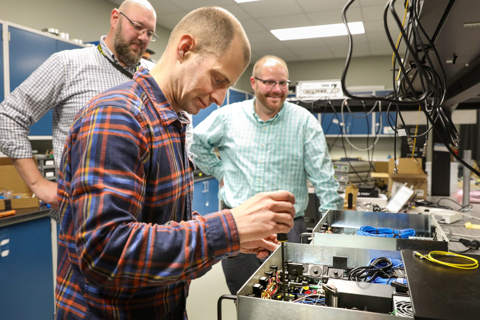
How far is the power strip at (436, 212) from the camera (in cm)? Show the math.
Edge pixels: (407, 210), (461, 219)
True size ~ 35.8 cm
Size in pixels = sqrt((461 - 407)**2 + (219 - 210)**2) = 55 px
Focal length ~ 340 px
Distance = focal length * true size / size in pixels = 340 * 35.8 / 55 = 221.3 cm
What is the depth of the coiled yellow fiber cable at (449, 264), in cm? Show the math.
Edge pixels: (413, 251), (477, 267)
True size ~ 15.7 cm
Size in pixels = sqrt((477 - 413)**2 + (267 - 251)**2) = 66 px
Distance = focal length * true size / size in pixels = 340 * 15.7 / 66 = 80.9 cm
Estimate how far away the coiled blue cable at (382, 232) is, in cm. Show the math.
Edge pixels: (357, 230), (415, 234)
True size ~ 25.0 cm
Size in pixels = sqrt((415 - 357)**2 + (234 - 230)**2) = 58 px
Distance = focal length * true size / size in pixels = 340 * 25.0 / 58 = 146.6 cm
